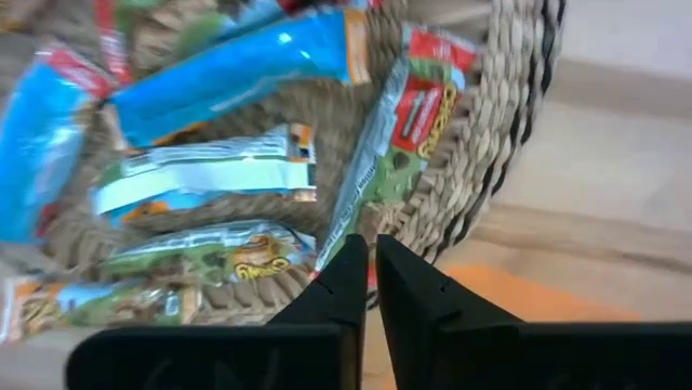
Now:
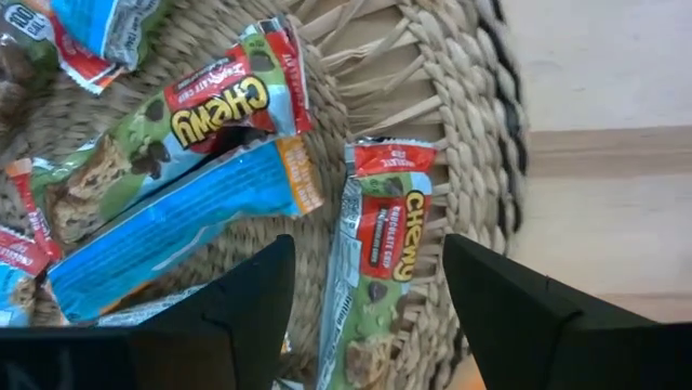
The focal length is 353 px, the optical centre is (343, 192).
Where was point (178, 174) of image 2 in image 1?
[255, 23]
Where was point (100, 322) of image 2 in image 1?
[153, 152]
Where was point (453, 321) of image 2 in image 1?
[449, 212]
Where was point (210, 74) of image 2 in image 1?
out of view
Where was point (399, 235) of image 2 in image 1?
[431, 117]
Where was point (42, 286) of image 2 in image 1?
[102, 112]
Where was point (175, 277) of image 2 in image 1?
[220, 129]
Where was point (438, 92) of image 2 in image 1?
[491, 0]
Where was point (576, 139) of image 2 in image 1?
[596, 71]
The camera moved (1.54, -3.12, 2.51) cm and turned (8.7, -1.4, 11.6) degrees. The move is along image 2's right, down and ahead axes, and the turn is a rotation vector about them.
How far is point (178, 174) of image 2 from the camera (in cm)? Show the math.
In image 1: (255, 23)
Lens distortion: small
Corrected for the turn = (255, 23) rotated by (-8.7, 1.4, -11.6) degrees = (244, 104)
Disparity in y = 104 - 174 = -70 px
Pixels from centre = 104 - 192 = -88 px
Depth = (focal length · move down - pixels from centre · move ahead) / disparity = (353 · (-3.12) - (-88) · 2.51) / (-70) = (-1101.36 - (-220.88)) / (-70) = -880.48 / (-70) = 12.6 cm
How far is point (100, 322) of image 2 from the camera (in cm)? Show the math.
In image 1: (153, 152)
Lens distortion: small
Corrected for the turn = (153, 152) rotated by (-8.7, 1.4, -11.6) degrees = (165, 243)
Disparity in y = 243 - 322 = -79 px
Pixels from centre = 243 - 192 = 51 px
Depth = (focal length · move down - pixels from centre · move ahead) / disparity = (353 · (-3.12) - 51 · 2.51) / (-79) = (-1101.36 - 128.01) / (-79) = -1229.37 / (-79) = 15.6 cm
